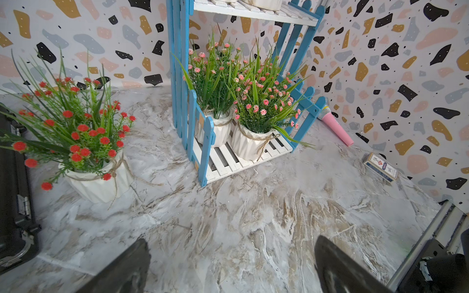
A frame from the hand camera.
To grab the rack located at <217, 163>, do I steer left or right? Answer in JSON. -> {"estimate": "left"}
